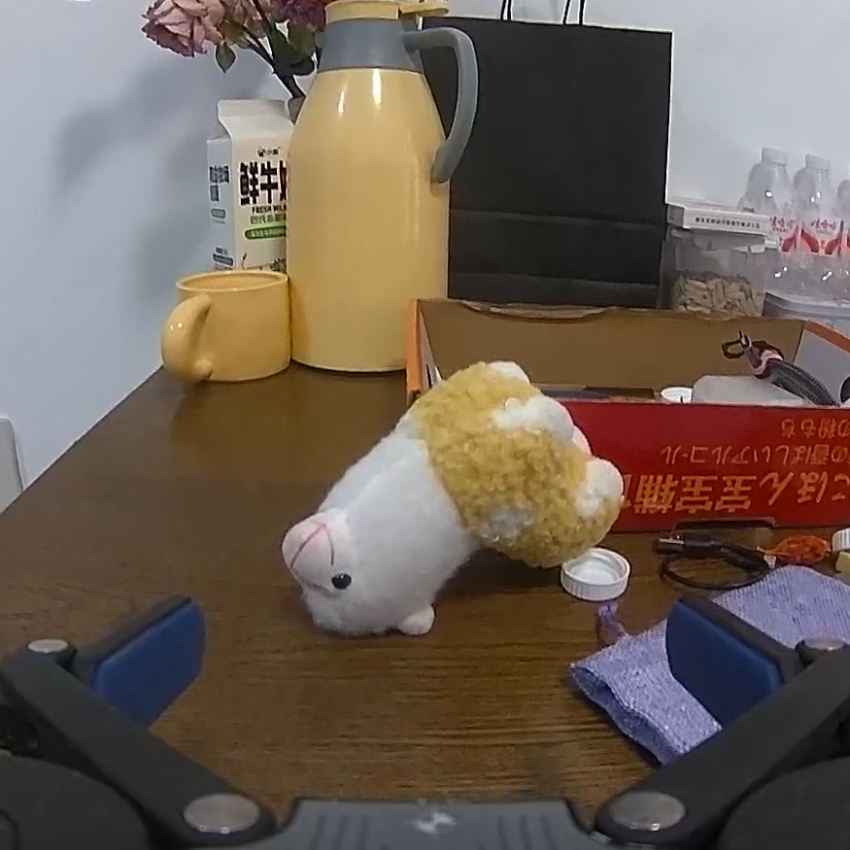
**Planning a pinch grasp on the yellow jug near 373,161: how wide is it?**
13.1 cm.

**What is the distance between the camera and the white-and-tan plush toy near 487,459?**
24.3 cm.

**Which is farther away in this picture, the yellow jug near 373,161 or the red cardboard box near 783,463?**
The yellow jug.

